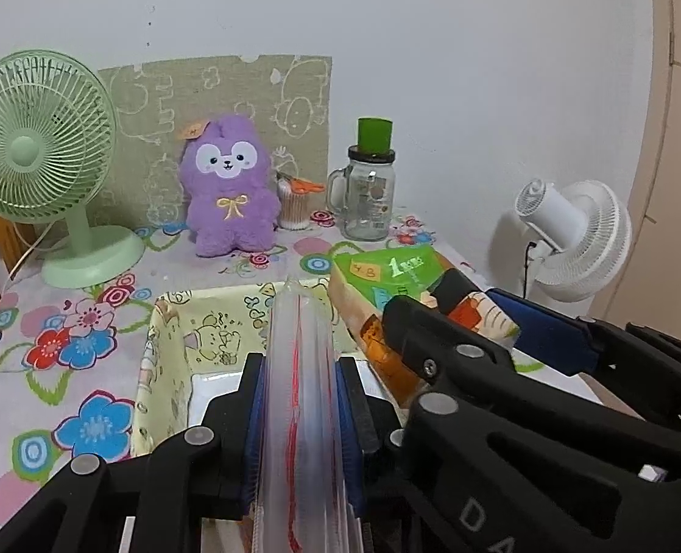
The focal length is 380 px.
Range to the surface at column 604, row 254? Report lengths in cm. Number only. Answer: 61.8
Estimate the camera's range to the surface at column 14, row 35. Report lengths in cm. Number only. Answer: 32.9
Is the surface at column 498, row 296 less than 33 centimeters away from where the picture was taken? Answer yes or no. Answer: yes
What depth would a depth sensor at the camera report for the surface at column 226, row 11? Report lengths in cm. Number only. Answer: 45.8
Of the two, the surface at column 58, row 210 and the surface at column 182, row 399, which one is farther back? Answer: surface at column 58, row 210
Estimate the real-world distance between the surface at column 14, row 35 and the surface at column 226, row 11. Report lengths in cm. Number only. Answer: 37.0
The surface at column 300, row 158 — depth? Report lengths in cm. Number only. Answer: 63.3
